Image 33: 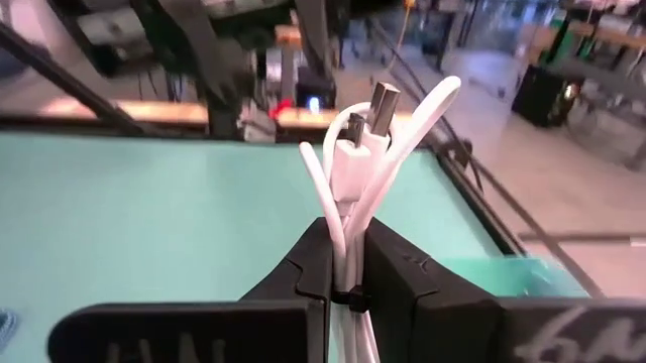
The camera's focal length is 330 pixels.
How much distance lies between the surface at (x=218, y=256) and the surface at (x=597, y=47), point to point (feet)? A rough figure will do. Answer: 13 ft.
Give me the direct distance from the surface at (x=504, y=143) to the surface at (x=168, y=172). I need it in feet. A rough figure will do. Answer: 9 ft.
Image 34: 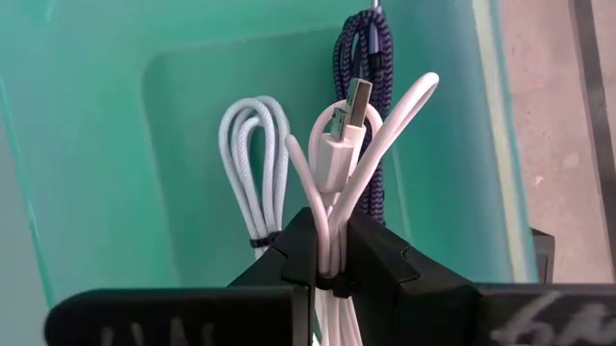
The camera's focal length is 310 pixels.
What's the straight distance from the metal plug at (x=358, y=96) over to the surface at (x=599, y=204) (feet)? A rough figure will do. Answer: 4 ft.
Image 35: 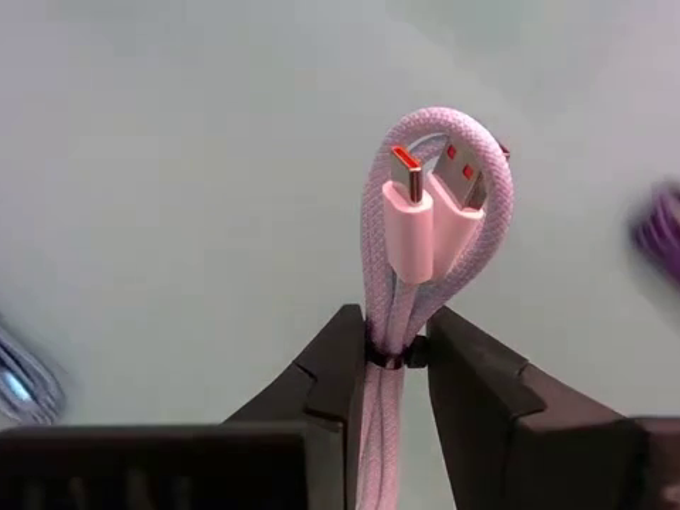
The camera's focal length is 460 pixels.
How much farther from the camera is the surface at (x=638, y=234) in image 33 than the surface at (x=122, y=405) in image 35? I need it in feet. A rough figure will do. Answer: 5 ft.
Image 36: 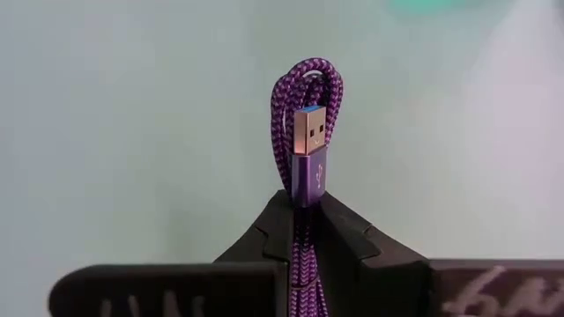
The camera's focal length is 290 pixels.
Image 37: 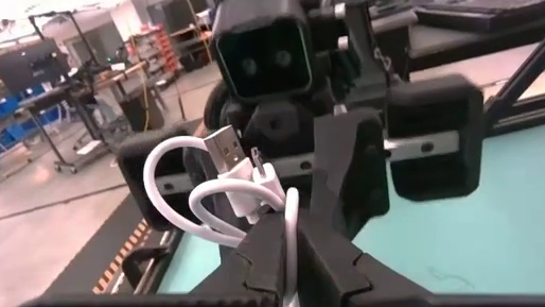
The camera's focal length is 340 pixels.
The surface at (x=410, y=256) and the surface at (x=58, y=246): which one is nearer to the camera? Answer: The surface at (x=410, y=256).
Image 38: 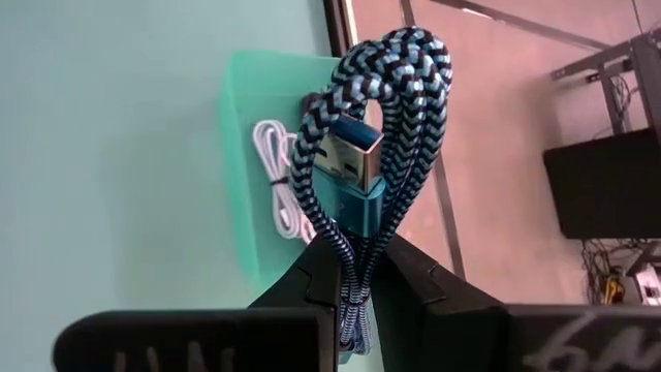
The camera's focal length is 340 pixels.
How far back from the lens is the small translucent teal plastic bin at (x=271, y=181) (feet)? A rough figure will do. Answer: 1 ft.
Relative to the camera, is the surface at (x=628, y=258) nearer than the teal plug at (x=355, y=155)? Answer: Nope.
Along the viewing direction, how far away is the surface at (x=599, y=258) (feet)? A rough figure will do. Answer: 7 ft.
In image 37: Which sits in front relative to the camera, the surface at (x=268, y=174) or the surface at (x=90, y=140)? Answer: The surface at (x=268, y=174).
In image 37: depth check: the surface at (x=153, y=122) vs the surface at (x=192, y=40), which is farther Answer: The surface at (x=192, y=40).
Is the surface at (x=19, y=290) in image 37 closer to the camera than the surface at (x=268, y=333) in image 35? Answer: Nope.
